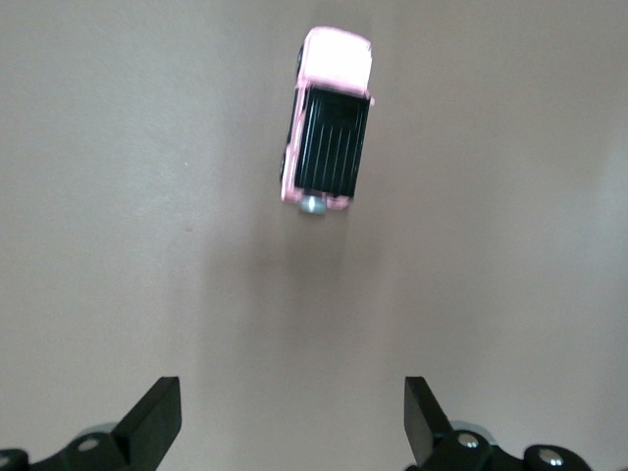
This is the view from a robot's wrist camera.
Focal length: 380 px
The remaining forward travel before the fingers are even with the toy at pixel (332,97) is 94 mm.
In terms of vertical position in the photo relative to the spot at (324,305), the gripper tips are further down.
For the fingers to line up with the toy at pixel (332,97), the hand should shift 20 mm to the right.
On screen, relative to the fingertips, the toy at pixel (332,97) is higher.
